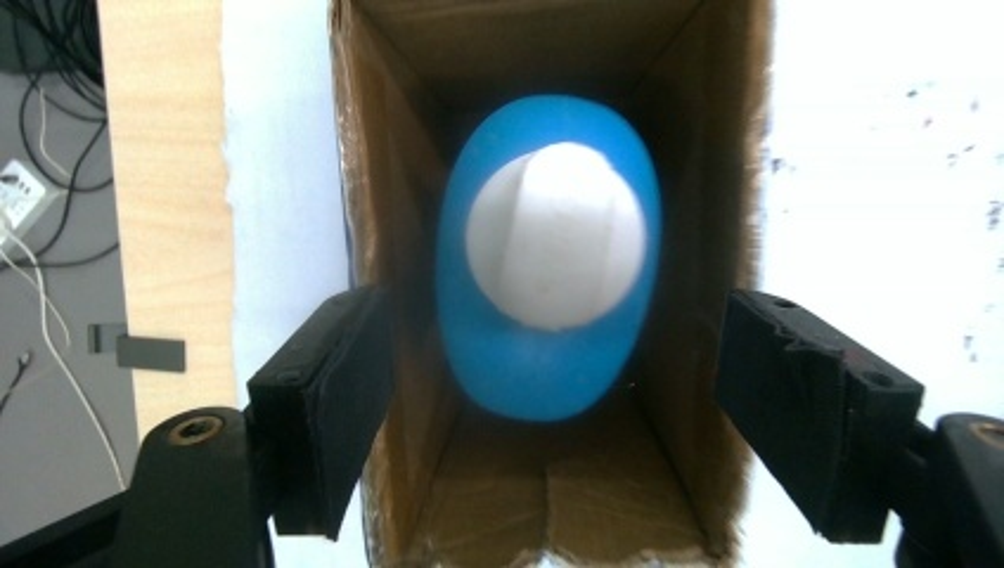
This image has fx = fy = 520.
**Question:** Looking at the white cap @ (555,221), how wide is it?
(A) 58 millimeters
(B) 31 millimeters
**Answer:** B

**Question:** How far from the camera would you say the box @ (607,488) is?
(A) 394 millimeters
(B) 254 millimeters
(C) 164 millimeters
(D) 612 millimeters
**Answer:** C

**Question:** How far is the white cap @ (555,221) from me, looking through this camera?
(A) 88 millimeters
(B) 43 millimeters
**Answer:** A

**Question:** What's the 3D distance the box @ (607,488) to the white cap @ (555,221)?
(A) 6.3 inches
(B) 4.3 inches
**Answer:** B

